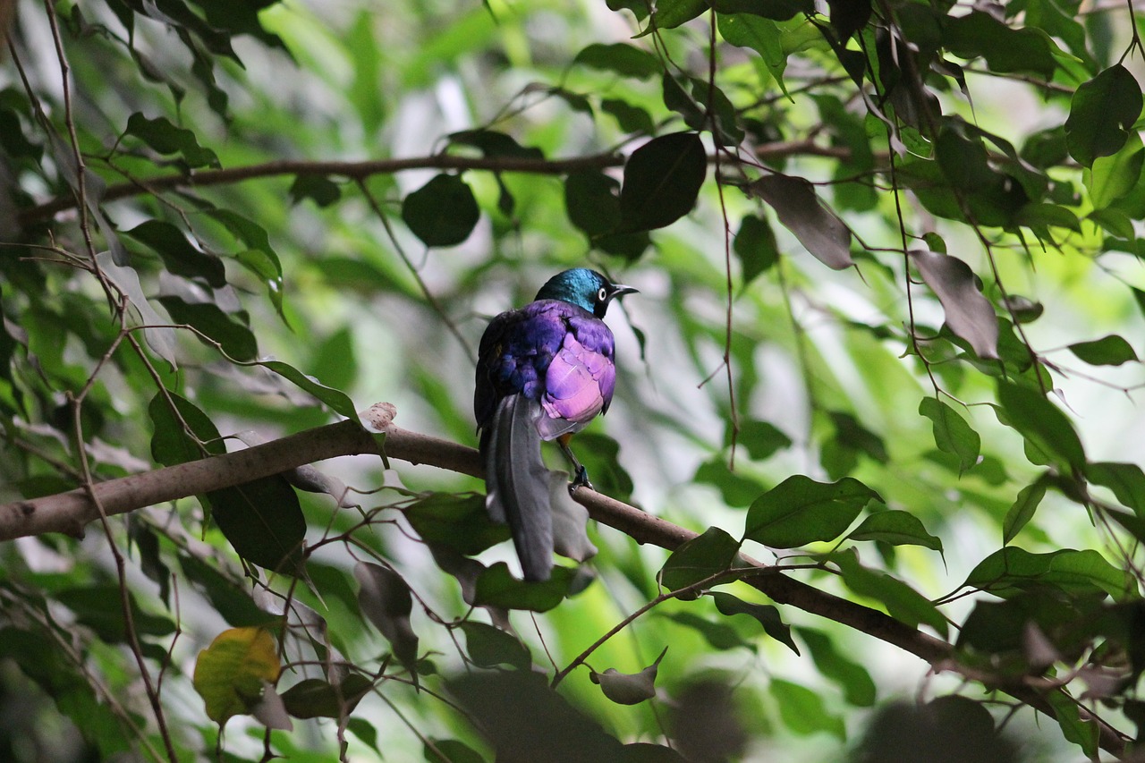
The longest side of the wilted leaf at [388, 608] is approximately 7.8 centimetres.
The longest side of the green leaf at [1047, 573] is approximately 10.0 centimetres.
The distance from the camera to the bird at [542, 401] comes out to 107.7 centimetres.
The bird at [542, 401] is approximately 10.8 centimetres in width.
